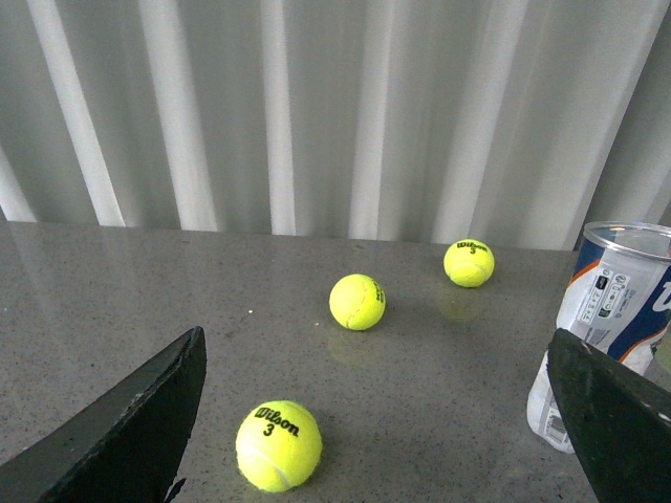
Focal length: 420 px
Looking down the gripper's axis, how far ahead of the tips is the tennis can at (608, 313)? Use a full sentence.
Along the gripper's pointing direction, the tennis can at (608, 313) lies ahead of the fingertips by 0.167 m.
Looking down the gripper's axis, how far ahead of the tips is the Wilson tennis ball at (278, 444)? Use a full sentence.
Along the gripper's pointing direction, the Wilson tennis ball at (278, 444) lies ahead of the fingertips by 0.122 m.
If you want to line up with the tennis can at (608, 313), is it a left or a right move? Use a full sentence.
Relative to my fingers, the tennis can at (608, 313) is on my right.
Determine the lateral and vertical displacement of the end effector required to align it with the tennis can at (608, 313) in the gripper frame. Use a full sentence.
The alignment correction needed for the tennis can at (608, 313) in the gripper's frame is 0.194 m right and 0.120 m down.
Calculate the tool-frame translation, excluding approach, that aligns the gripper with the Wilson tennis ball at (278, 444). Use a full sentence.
In the end effector's frame, pointing the fingers straight at the Wilson tennis ball at (278, 444) calls for a shift of 0.051 m left and 0.207 m down.
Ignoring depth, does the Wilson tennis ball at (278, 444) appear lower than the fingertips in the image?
Yes.
